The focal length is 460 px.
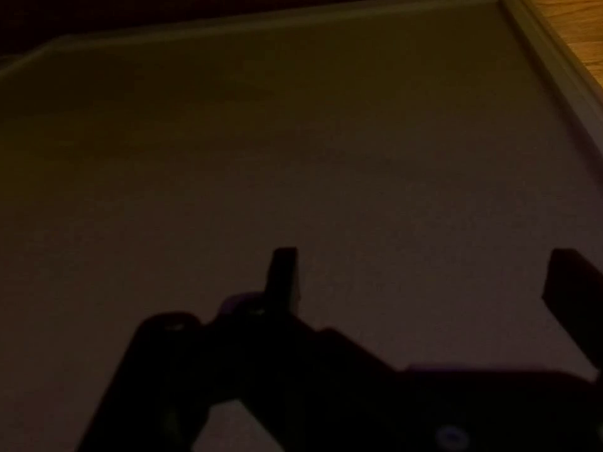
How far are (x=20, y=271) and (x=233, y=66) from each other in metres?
0.712

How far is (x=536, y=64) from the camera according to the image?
778 mm

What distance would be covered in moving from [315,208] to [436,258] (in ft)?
0.577

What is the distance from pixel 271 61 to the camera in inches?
43.12

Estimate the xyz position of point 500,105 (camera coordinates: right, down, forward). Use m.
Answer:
(0.307, -0.187, 0.691)

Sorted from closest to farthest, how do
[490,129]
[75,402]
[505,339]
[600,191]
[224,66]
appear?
[505,339]
[75,402]
[600,191]
[490,129]
[224,66]

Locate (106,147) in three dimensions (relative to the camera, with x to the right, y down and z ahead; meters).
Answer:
(-0.343, -0.139, 0.848)

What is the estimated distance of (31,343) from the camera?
46.1 centimetres

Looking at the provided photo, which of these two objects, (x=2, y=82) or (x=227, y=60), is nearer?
(x=227, y=60)

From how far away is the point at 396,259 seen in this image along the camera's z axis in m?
0.457

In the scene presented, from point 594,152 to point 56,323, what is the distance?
62.1 centimetres

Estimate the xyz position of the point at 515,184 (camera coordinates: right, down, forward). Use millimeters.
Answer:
(249, -49, 519)

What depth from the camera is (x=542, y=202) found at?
0.481m

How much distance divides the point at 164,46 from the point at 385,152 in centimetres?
102.6

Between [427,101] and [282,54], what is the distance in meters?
0.500

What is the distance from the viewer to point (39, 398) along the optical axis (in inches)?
15.78

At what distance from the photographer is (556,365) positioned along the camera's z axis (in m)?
0.326

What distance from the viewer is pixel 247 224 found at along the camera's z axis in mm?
567

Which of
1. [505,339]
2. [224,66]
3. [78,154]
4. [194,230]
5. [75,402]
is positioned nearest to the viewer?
[505,339]

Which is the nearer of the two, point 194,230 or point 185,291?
point 185,291

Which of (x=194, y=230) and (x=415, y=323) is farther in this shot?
(x=194, y=230)

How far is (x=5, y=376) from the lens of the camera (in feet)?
1.412

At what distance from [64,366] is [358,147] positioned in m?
0.448
